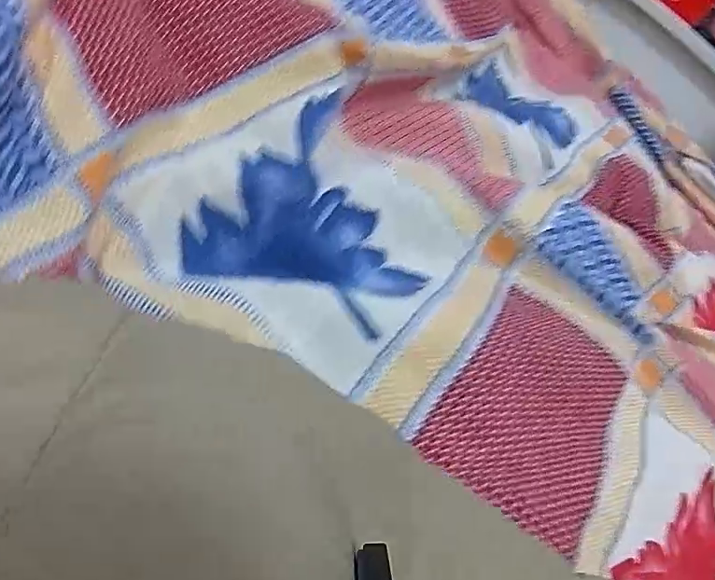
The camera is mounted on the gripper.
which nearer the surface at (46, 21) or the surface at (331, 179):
the surface at (46, 21)
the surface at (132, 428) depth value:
11.6 centimeters
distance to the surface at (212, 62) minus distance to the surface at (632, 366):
-6.9 centimeters
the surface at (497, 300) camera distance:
28.6 centimeters
